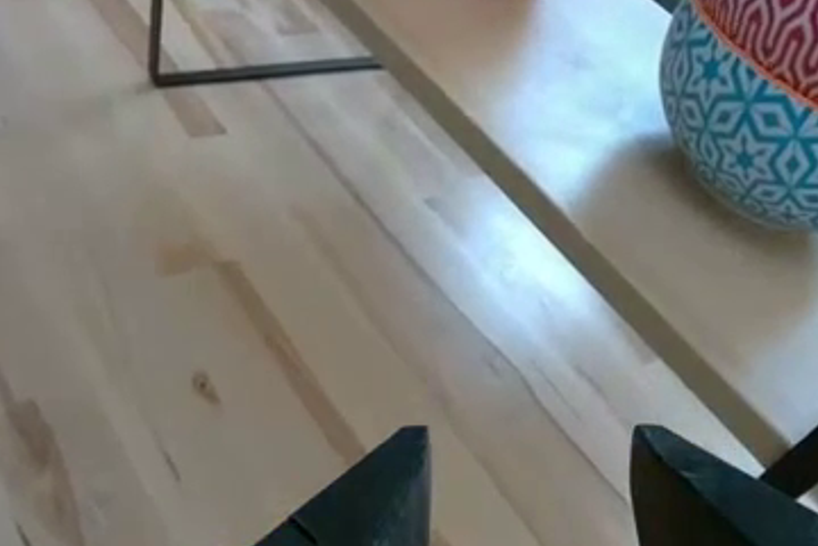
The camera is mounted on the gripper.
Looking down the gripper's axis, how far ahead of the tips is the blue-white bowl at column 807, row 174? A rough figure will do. 14 cm from the fingertips.
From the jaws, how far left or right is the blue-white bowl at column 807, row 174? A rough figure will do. 9 cm right, more or less.
